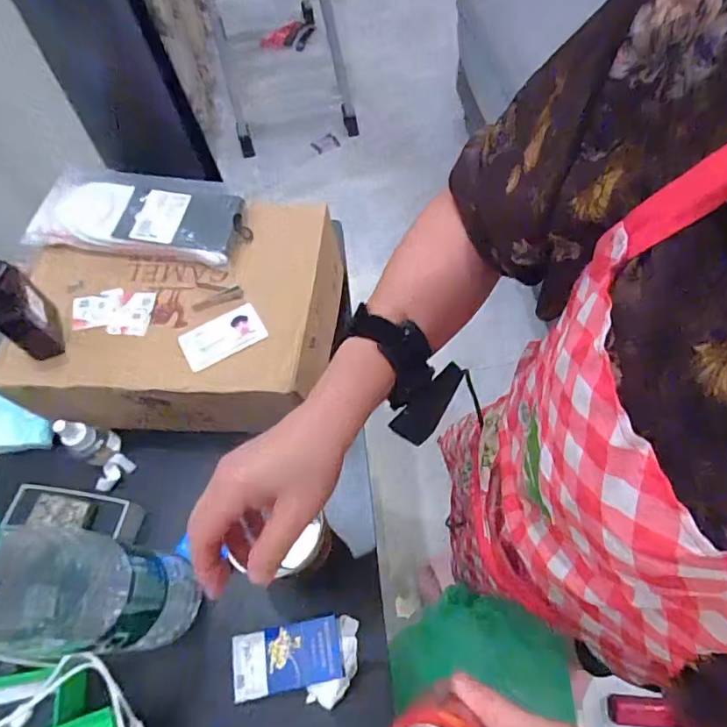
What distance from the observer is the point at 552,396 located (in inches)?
10.74

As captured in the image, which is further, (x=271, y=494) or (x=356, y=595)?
(x=356, y=595)

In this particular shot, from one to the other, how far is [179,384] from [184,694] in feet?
1.022

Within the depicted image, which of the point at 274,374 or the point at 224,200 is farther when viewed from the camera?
the point at 224,200

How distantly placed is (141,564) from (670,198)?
470 mm

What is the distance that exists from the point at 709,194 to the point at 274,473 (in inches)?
10.45

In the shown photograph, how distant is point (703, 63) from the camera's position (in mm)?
169

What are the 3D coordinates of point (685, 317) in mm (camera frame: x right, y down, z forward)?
(135, -19, 202)

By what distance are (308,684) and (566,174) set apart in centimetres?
47.8

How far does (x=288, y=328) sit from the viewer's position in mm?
549

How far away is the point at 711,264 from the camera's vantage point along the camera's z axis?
18.8 cm

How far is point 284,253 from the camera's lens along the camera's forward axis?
591 millimetres

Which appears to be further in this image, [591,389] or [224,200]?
[224,200]

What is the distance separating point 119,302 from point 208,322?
100 millimetres

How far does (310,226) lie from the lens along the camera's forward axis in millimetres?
596

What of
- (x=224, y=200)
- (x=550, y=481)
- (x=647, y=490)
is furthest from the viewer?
(x=224, y=200)

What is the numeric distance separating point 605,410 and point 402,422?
196 mm

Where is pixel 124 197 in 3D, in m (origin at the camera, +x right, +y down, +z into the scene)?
(-0.247, -0.174, 0.570)

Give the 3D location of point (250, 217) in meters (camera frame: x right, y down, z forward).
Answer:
(-0.122, -0.162, 0.584)

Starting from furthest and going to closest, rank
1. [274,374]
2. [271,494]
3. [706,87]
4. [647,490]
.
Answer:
[274,374] → [271,494] → [647,490] → [706,87]

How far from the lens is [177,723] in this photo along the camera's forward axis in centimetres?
53.7

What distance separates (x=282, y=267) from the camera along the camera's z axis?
58.6 cm

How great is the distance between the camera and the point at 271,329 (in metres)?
0.549
